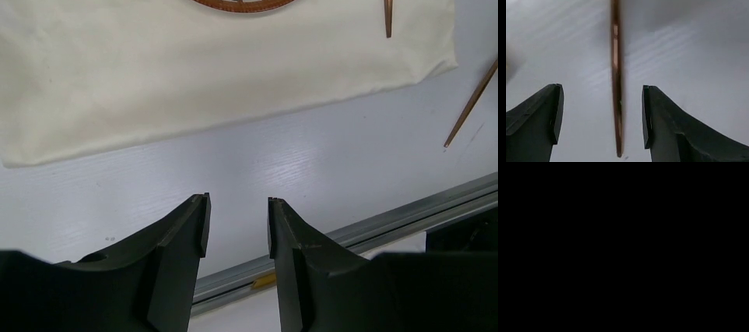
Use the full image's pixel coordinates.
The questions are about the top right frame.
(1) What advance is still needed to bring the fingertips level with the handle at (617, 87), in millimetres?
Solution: 27 millimetres from the fingertips.
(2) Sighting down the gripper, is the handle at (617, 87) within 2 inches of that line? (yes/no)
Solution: yes
